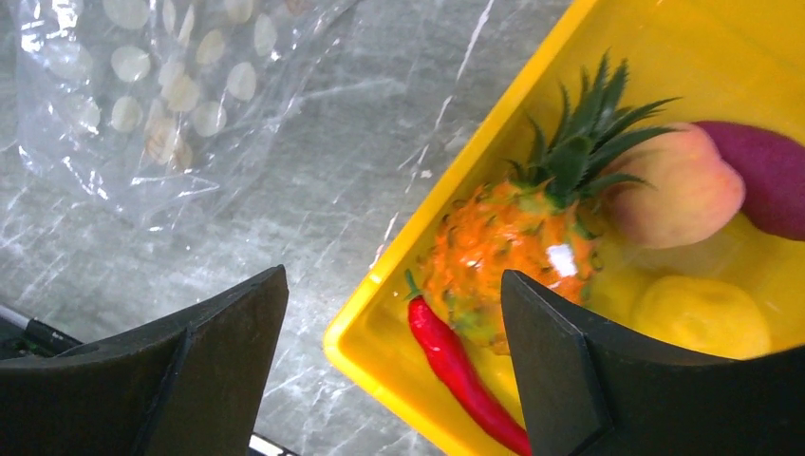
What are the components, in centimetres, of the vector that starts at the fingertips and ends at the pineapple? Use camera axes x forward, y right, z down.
(7.6, 6.5, -1.7)
